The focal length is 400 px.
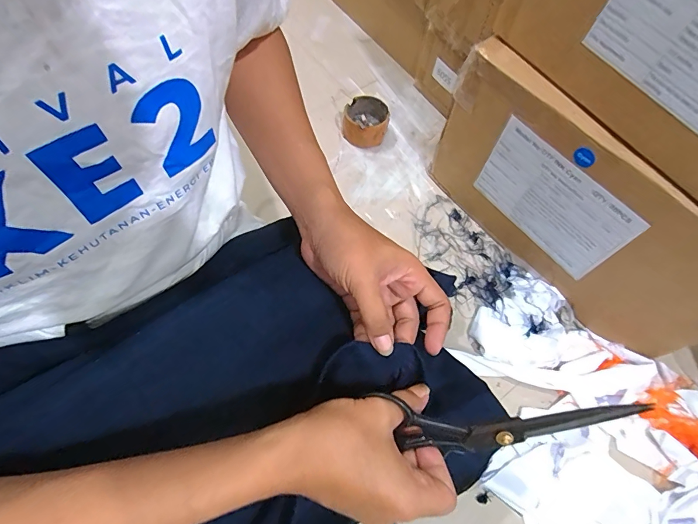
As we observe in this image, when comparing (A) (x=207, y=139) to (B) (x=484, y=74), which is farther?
(B) (x=484, y=74)

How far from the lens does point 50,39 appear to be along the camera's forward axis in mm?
184

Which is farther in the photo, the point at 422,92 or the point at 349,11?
the point at 349,11

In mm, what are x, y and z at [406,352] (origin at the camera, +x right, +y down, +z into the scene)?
(50, 78, 346)

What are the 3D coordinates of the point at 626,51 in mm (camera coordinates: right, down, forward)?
(274, -207, 396)

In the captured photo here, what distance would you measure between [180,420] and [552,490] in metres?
0.456

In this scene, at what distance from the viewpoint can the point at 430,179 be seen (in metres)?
0.725

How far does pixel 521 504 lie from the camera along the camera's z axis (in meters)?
0.495

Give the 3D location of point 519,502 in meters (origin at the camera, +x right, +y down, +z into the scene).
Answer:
(0.210, 0.296, 0.496)

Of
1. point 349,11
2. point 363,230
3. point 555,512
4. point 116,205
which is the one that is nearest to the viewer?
point 116,205

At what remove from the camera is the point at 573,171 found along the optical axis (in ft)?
1.605

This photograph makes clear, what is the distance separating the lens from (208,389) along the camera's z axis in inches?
12.91

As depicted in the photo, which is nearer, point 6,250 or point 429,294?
point 6,250

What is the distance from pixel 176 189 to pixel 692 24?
1.466ft

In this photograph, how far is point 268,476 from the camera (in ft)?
0.812

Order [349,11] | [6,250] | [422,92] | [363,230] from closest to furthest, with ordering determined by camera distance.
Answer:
[6,250] < [363,230] < [422,92] < [349,11]

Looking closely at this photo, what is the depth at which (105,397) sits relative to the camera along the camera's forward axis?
0.305 m

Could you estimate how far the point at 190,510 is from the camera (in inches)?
9.19

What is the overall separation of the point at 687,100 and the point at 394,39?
0.590 meters

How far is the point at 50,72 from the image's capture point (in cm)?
19.3

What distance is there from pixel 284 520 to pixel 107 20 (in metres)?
0.364

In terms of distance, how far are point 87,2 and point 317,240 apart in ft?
0.703

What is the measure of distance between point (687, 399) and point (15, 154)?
77.0 cm
